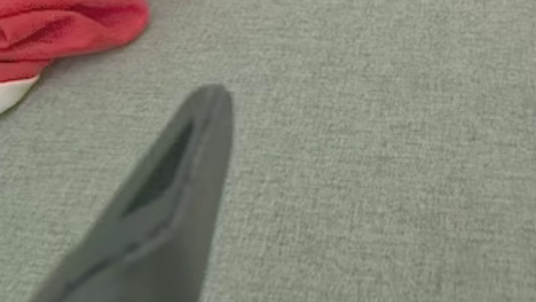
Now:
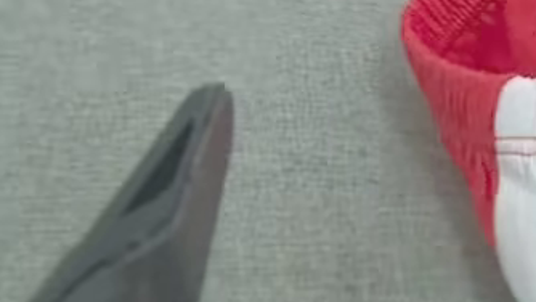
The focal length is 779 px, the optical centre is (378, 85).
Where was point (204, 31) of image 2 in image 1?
out of view
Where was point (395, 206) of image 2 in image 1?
out of view
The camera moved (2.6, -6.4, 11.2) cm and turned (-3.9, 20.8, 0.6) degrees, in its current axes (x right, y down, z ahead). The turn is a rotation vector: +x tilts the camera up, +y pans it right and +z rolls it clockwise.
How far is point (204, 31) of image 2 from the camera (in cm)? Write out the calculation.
Match in image 1: out of view, so can't triangulate
Depth ≈ 23.0 cm
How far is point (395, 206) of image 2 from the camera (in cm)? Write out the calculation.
Match in image 1: out of view, so can't triangulate
Depth ≈ 19.2 cm
